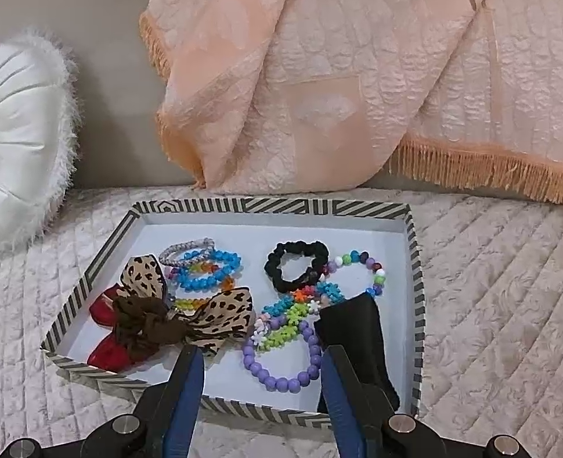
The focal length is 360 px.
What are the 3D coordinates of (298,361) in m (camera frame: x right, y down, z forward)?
(0.014, 0.106, 0.274)

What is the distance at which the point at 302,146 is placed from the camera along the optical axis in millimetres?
429

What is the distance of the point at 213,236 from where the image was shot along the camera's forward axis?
16.07 inches

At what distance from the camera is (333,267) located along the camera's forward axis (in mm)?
342

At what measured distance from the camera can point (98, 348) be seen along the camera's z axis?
28.7cm

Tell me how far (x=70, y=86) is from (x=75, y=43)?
0.279ft

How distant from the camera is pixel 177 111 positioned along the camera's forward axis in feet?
1.357

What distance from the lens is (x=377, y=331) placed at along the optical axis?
25.2 cm

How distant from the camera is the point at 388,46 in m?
0.340

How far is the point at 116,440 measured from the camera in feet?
0.209

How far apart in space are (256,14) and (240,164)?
200mm

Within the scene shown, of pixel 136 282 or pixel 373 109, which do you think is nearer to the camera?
pixel 136 282

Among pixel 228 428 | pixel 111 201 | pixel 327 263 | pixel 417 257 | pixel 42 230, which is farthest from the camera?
pixel 111 201

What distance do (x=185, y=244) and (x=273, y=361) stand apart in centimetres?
17.8

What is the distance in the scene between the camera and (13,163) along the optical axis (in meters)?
0.409

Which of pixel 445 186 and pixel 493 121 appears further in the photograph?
pixel 445 186

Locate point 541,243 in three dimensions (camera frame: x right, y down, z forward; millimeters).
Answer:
(302, 8, 337)

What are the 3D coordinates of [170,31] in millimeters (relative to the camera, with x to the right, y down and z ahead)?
(-146, -277, 424)

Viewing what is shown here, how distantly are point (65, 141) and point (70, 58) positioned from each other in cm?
14.9

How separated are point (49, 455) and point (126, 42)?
543 millimetres

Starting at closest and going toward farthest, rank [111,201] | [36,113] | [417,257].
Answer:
[417,257] < [36,113] < [111,201]

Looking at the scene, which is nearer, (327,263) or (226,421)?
(226,421)

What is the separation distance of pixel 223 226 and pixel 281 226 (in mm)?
69
